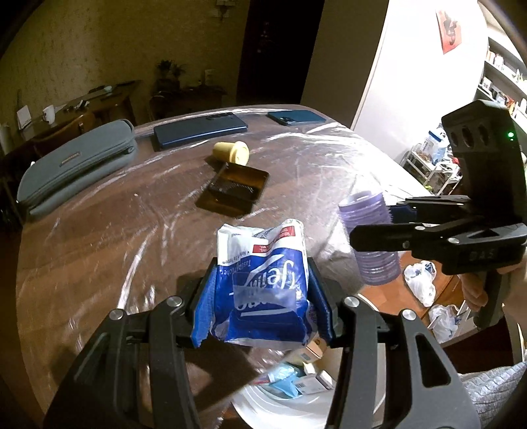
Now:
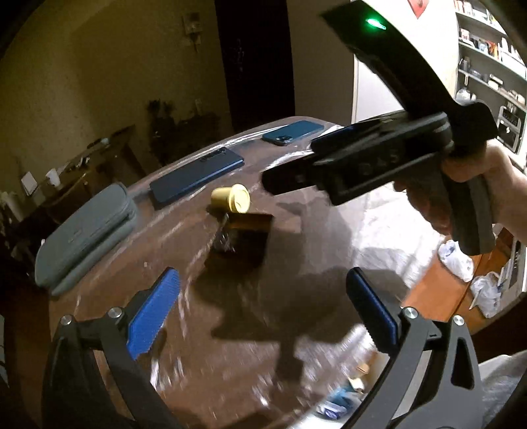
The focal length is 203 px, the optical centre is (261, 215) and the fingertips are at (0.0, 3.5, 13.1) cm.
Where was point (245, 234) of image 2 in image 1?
[239, 186]
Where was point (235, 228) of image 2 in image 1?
[230, 179]
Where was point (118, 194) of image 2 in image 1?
[122, 128]
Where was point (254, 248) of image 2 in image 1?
[246, 198]
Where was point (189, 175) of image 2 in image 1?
[194, 127]
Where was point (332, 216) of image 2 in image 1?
[319, 190]
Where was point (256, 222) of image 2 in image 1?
[251, 178]
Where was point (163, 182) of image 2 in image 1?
[167, 129]
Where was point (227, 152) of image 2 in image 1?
[233, 117]
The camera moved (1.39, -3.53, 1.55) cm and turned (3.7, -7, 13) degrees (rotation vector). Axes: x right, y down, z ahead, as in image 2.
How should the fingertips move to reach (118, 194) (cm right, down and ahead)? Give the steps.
Match in image 1: (122, 128)
Lens distortion: too large to triangulate
Depth ≈ 24.5 cm
Right of the camera ≈ -21.4 cm
Down from the camera ≈ -3.0 cm
Offset = (right, down, depth) - fingertips = (-21.4, -3.0, 24.5) - (0.0, 3.5, 13.1) = (-21.4, -6.5, 11.4) cm
Would the fingertips close on that exact spot? no
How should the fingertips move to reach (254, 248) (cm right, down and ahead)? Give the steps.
Match in image 1: (246, 198)
Lens distortion: small
Corrected for the turn = (246, 198) rotated by (-3.7, 7, -13) degrees = (269, 212)
Shift in y = 212 - 248 = -36 px
Pixels from centre = 212 - 215 = -3 px
Depth = (focal length · move down - pixels from centre · move ahead) / shift = (203 · (-3.53) - (-3) · 1.55) / (-36) = (-716.59 - (-4.65)) / (-36) = -711.94 / (-36) = 19.8 cm
Right of the camera = (x - centre x) · depth / focal length = (254 - 261) · 19.8 / 203 = -0.7 cm
Down from the camera = (y - centre y) · depth / focal length = (248 - 215) · 19.8 / 203 = 3.2 cm
Offset = (right, down, depth) - fingertips = (-0.7, 3.2, 19.8) - (0.0, 3.5, 13.1) = (-0.7, -0.3, 6.7) cm
Would the fingertips close on that exact spot? no
